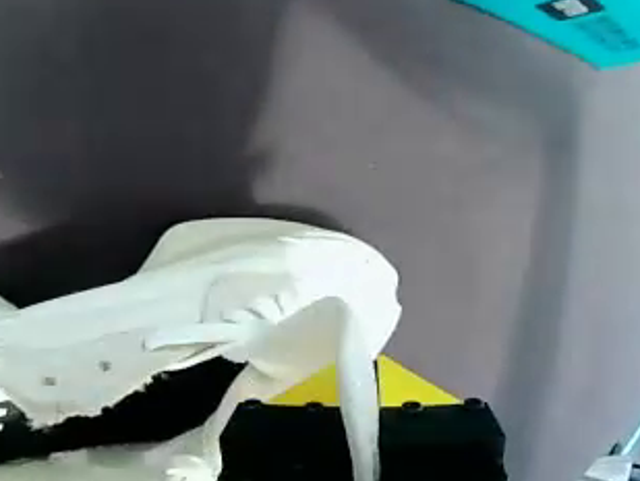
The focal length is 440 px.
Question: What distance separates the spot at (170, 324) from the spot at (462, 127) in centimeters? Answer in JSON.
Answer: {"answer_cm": 27.3}

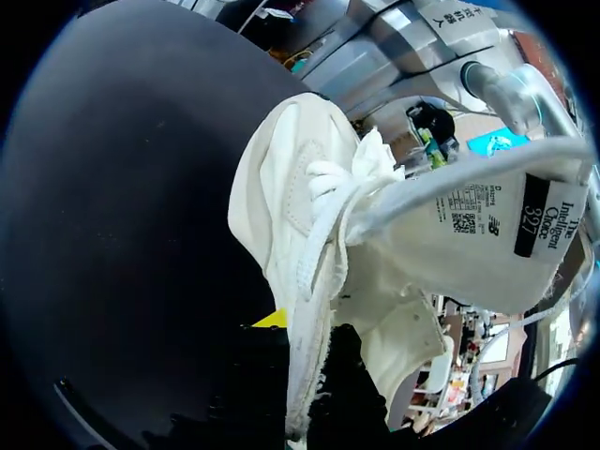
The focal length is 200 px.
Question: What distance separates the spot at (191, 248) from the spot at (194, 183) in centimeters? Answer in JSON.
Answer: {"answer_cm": 7.0}

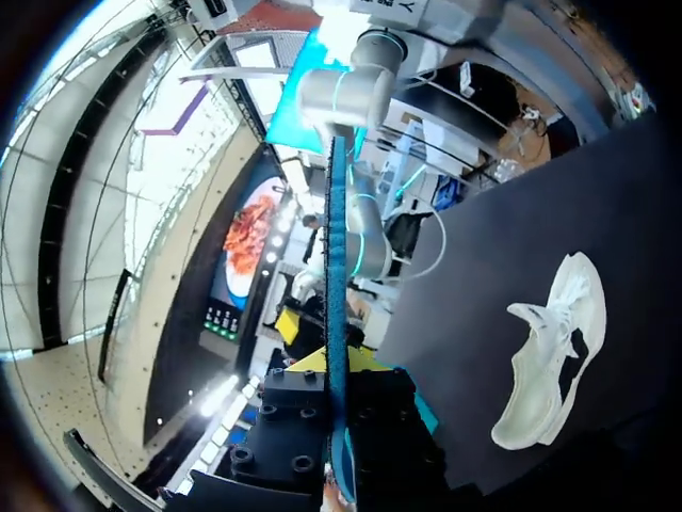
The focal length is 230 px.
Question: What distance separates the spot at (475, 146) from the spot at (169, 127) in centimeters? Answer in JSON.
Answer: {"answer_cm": 278.3}

